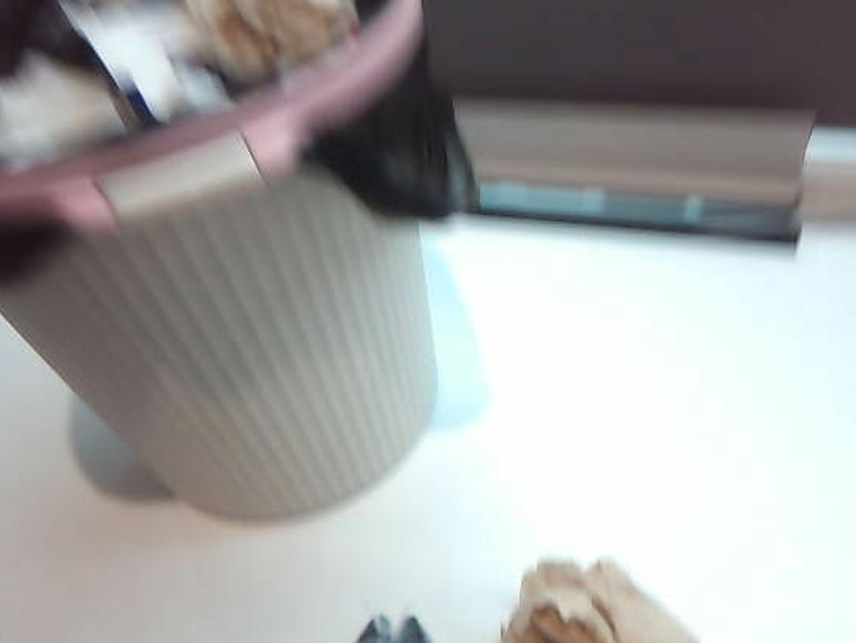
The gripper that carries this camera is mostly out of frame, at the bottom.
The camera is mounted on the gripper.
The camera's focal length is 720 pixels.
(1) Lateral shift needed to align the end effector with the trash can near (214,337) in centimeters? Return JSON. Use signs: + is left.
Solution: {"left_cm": 9.4}
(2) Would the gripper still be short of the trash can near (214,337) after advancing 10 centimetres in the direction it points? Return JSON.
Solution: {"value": true}
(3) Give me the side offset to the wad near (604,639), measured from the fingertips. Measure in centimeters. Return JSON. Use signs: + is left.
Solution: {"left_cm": -7.0}
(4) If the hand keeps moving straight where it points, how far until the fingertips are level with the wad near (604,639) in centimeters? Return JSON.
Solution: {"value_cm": 14.1}
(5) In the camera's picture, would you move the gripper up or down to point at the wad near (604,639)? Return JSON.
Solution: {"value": "down"}
